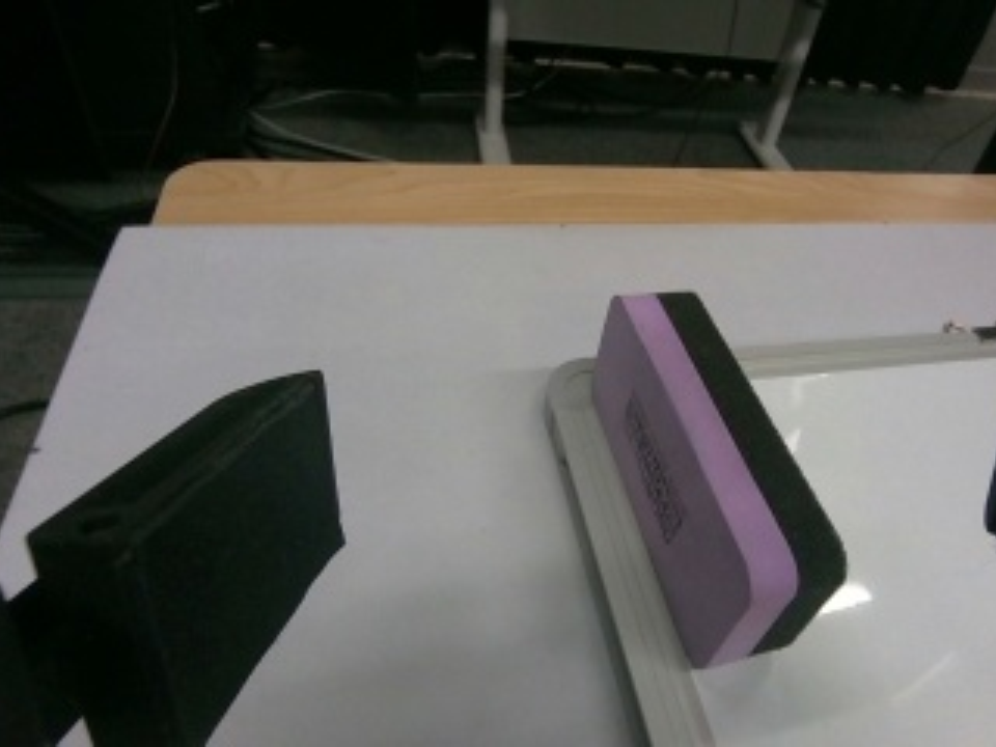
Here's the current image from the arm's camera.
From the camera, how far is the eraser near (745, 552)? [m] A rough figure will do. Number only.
0.16
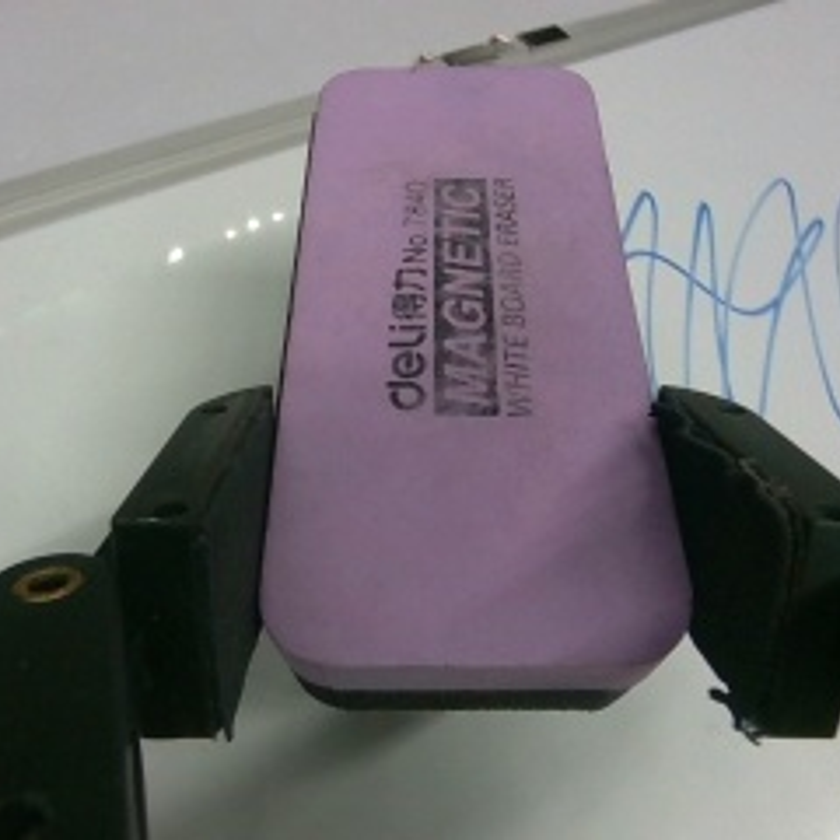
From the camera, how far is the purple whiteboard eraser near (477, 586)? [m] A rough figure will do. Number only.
0.08
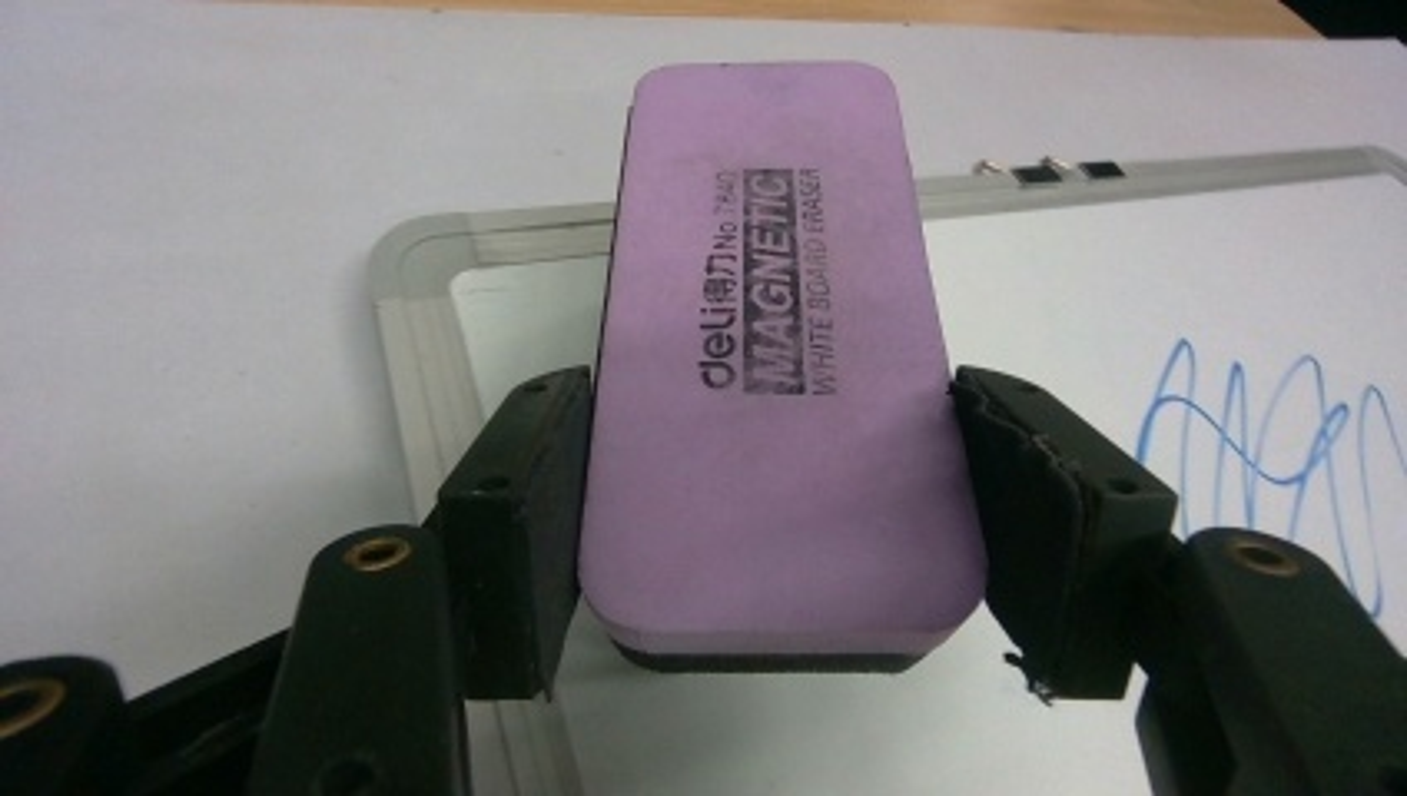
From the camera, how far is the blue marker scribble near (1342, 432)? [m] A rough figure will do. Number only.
0.22
